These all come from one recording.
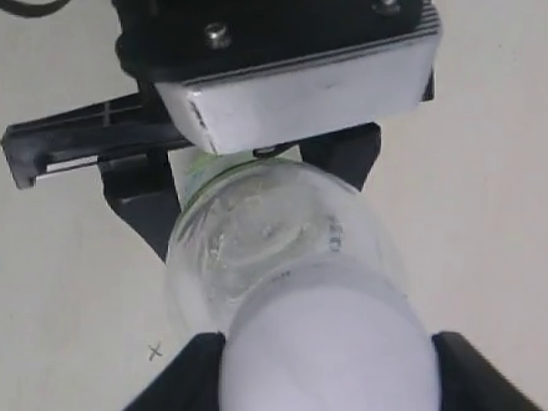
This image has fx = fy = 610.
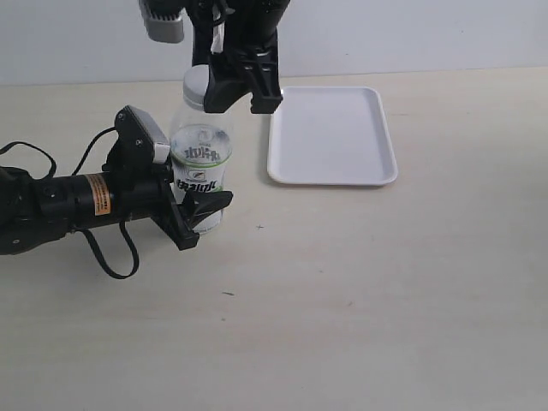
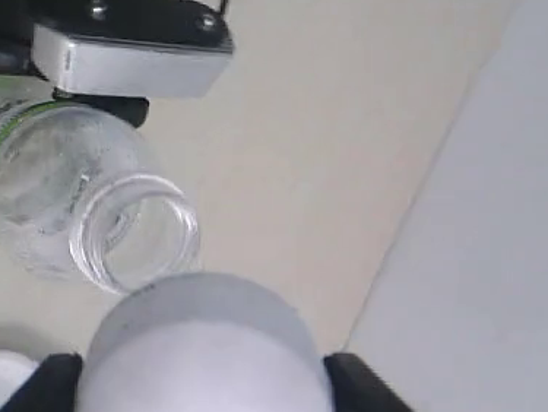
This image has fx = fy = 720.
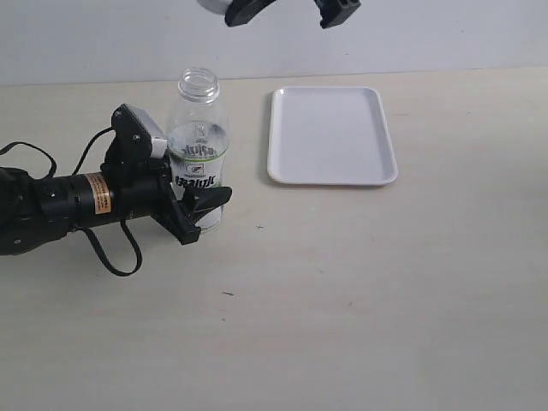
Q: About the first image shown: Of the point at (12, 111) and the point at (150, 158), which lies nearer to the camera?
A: The point at (150, 158), I think.
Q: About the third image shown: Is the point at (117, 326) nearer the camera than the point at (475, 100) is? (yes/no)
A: Yes
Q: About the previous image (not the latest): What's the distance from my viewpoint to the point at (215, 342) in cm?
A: It's 9.7cm away.
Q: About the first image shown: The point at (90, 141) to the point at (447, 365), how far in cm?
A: Roughly 16.6cm.
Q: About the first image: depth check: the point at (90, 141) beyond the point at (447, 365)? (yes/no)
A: Yes
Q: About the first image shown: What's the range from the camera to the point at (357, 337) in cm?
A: It's 9.8cm away.
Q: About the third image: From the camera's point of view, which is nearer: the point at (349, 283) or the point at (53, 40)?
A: Should be the point at (53, 40).
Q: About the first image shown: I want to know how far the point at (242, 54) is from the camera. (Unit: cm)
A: Looks like 15.2cm.
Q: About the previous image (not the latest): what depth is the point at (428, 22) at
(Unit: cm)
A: Somewhere near 65.1cm.
